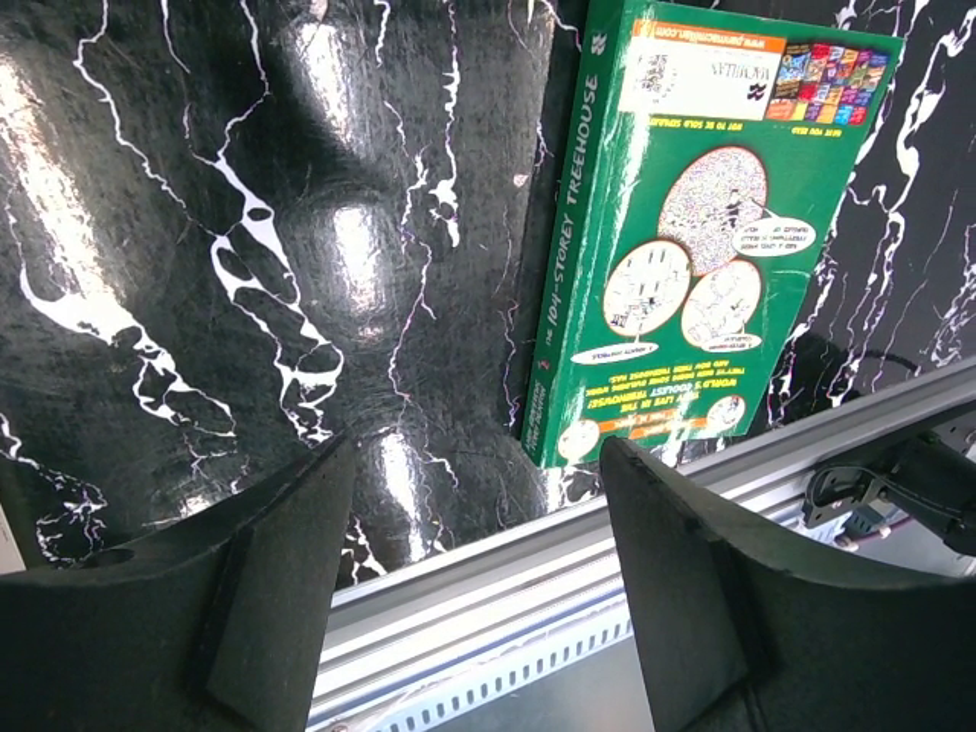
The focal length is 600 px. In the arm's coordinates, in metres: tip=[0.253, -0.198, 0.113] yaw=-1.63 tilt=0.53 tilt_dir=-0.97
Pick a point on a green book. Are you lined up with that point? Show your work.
Green book: at (720, 128)
Where the gripper would land: (371, 291)
Error right in the image ≈ 0.133 m
Error up in the image ≈ 0.057 m
Image right, in the arm's axes = (cos(yaw), sin(yaw)) = (cos(-1.63), sin(-1.63)) = (-0.059, -0.998)
Image up, in the arm's axes = (-sin(yaw), cos(yaw)) = (0.998, -0.059)
Move = error right × image right + error up × image up = 0.133 × (-0.059, -0.998) + 0.057 × (0.998, -0.059) = (0.049, -0.136) m
Goal = tip + move = (0.253, -0.198) + (0.049, -0.136) = (0.302, -0.334) m
Length of the move = √(0.049² + (-0.136)²) = 0.145 m
Lined up (within 0.02 m)? 0.145 ≥ 0.02, so no
